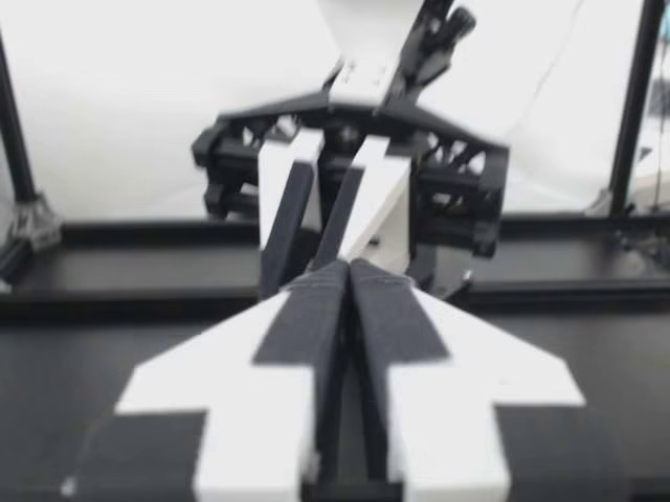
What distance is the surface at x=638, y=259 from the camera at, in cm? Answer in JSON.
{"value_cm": 77.1}
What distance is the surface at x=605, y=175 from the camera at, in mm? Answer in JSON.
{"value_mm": 849}
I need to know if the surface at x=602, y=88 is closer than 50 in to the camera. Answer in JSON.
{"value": true}
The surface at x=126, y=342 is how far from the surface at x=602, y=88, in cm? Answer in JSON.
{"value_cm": 61.8}
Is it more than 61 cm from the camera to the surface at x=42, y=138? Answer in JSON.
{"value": true}
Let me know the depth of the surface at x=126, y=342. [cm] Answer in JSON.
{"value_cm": 64.4}
